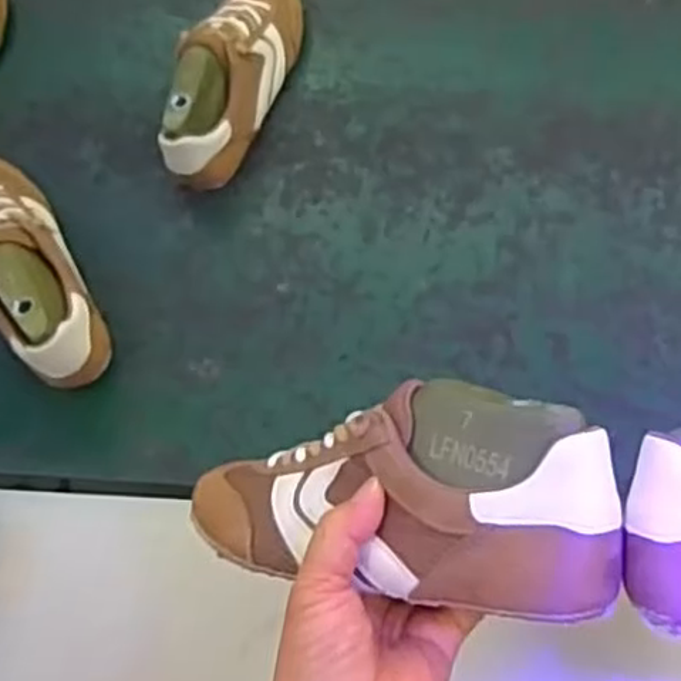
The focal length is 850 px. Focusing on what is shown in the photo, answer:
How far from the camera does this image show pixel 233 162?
31.23 inches

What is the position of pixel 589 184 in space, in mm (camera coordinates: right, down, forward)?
(221, -139, 731)

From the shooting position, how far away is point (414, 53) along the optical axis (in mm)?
816

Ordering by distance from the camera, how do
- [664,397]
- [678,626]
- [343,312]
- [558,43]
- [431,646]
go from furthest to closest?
[558,43], [343,312], [664,397], [431,646], [678,626]

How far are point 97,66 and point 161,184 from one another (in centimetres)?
17.1

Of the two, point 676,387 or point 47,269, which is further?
point 47,269

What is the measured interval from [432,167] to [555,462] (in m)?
0.465

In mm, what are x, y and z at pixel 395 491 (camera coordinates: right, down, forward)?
(26, 66, 389)

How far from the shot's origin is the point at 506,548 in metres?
0.351

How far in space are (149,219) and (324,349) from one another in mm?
216

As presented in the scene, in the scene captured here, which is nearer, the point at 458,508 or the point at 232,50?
the point at 458,508

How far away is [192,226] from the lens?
793 mm

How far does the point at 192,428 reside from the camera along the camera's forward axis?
0.724 m

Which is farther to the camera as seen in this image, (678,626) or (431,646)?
(431,646)

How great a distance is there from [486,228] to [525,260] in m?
0.048

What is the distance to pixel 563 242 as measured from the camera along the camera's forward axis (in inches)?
27.91

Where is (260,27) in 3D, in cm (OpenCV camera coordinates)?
(-7.6, -29.9, 80.4)

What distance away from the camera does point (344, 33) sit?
0.842 metres

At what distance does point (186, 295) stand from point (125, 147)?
0.603ft

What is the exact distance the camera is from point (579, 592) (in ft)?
1.132

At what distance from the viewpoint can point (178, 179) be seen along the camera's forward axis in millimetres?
807

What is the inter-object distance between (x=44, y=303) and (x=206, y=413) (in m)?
0.151

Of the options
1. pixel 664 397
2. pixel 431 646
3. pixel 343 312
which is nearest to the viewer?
pixel 431 646
